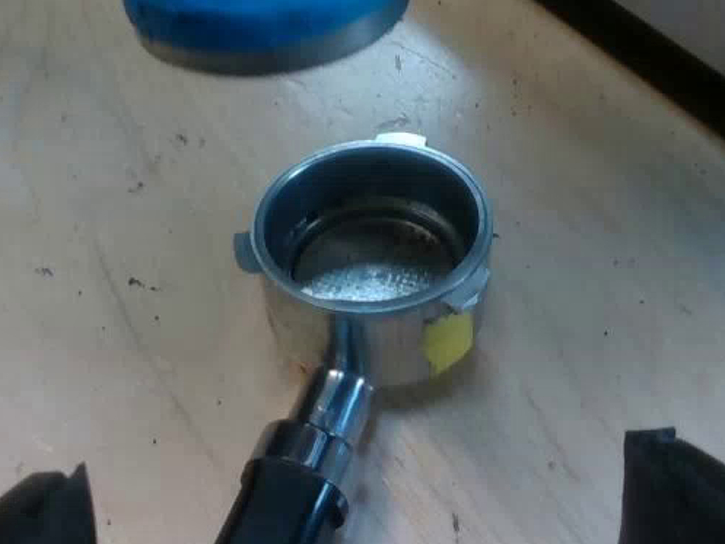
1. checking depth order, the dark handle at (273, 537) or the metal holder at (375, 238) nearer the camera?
The dark handle
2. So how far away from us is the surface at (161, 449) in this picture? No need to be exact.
0.23m
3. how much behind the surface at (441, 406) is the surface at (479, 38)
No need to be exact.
0.09m
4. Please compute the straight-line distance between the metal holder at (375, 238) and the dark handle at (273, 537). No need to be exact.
0.09m
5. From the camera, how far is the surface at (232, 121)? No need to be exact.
0.30m
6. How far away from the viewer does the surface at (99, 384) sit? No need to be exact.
0.24m
